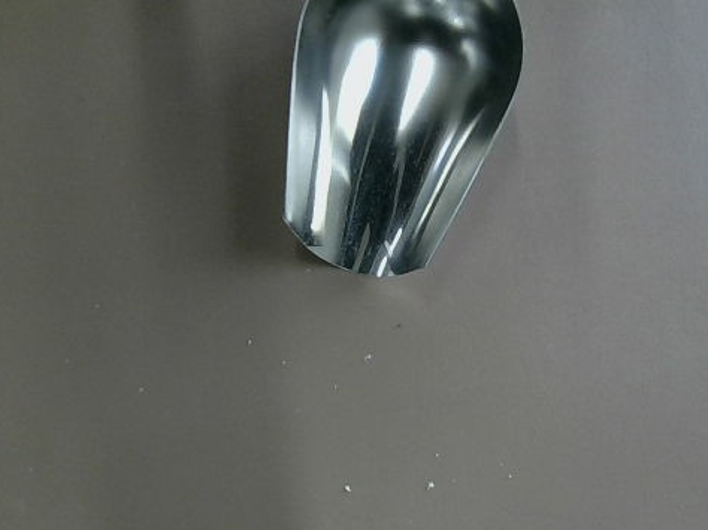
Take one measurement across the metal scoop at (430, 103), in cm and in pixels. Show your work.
True span ≈ 9.3 cm
Edge pixels: (292, 89), (506, 111)
Apparent span = sqrt((506 - 292)^2 + (111 - 89)^2) = 215 px
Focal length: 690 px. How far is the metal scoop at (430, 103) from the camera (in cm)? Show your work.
Depth = focal length * true span / apparent span = 690 * 9.3 / 215 = 29.8 cm
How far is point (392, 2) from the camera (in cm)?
30.2
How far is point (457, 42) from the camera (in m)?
0.307
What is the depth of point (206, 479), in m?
0.323
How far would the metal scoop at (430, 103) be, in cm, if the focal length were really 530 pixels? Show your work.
Depth = focal length * true span / apparent span = 530 * 9.3 / 215 = 22.9 cm
